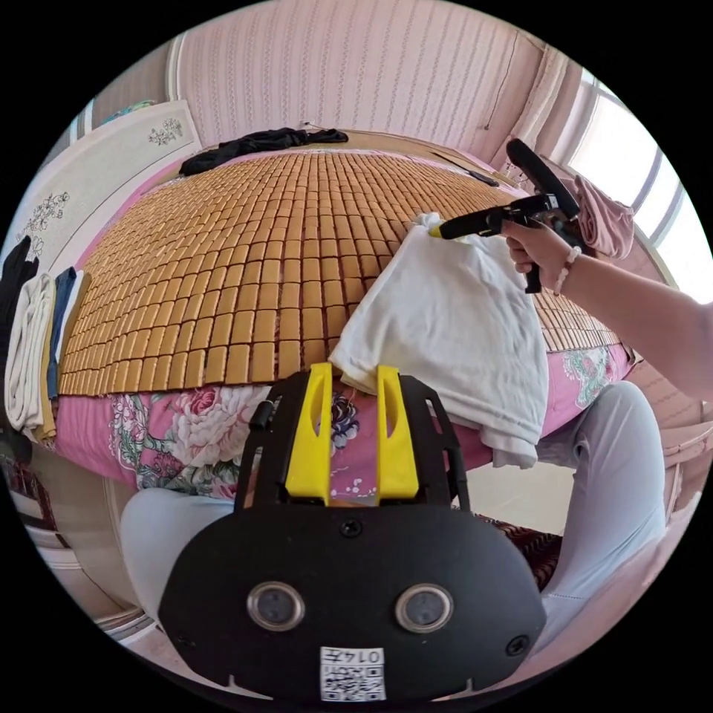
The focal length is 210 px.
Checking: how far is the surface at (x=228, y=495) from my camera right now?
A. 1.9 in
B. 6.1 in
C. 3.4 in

B

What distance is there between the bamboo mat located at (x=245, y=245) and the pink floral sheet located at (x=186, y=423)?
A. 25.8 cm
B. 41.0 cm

A

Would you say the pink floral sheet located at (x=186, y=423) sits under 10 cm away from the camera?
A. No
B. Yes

A

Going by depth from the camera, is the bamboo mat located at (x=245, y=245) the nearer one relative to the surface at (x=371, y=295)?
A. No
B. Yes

A

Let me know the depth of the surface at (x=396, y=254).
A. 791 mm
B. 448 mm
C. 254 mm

C

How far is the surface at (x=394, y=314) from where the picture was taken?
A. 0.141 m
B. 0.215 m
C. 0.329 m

B

